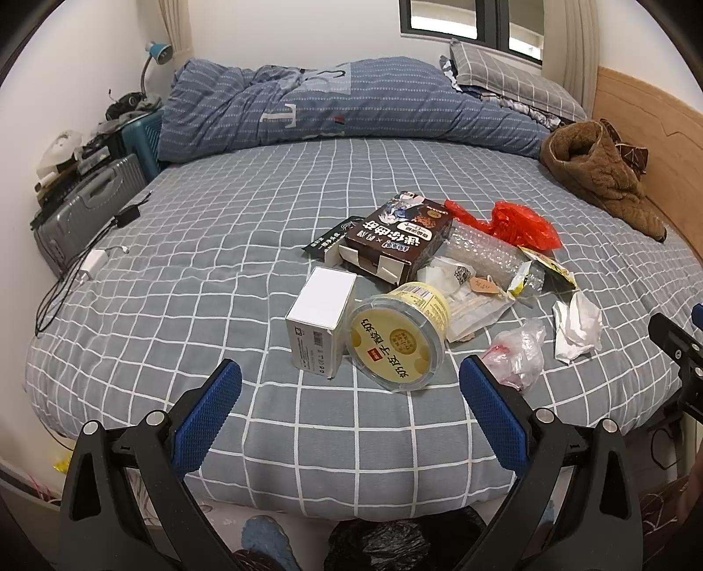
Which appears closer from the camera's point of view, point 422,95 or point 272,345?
point 272,345

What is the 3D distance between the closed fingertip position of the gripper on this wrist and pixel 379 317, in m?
0.084

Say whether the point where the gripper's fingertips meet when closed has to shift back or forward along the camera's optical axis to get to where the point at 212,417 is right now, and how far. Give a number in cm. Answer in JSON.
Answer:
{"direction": "back", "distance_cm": 5.0}

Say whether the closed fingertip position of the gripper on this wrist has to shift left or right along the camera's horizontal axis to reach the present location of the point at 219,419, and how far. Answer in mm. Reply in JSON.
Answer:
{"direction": "left", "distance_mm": 48}

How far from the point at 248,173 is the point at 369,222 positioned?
1.609 ft

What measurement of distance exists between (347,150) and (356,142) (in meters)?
0.090

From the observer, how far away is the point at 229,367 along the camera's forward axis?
3.90 inches

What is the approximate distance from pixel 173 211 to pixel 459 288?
60.9cm

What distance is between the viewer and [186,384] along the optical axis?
0.755 ft

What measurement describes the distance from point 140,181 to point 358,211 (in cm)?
86.5

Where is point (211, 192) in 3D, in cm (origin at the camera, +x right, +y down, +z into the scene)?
(-33.8, -23.9, 57.7)

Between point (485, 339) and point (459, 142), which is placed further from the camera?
point (459, 142)

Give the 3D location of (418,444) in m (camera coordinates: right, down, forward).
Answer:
(0.058, 0.129, 0.193)

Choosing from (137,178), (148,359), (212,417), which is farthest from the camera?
(137,178)

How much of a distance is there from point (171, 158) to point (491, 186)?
1062 mm

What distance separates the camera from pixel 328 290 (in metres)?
0.227

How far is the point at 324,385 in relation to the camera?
0.757 ft

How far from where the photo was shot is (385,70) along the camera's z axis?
714 millimetres

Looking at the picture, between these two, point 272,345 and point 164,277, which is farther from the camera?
point 164,277

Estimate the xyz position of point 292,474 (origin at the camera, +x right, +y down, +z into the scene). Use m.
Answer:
(-0.047, 0.155, 0.184)

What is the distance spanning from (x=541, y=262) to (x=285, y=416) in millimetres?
342

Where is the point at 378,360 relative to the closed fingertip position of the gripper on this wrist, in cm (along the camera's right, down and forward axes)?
(2.6, 2.8, 9.8)

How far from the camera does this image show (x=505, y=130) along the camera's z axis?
28.74 inches

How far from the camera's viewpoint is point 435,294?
23.6 cm

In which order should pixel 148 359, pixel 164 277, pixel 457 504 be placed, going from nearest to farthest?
pixel 457 504
pixel 148 359
pixel 164 277

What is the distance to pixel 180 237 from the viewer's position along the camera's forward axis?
42.6 cm

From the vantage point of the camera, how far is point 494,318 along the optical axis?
0.859ft
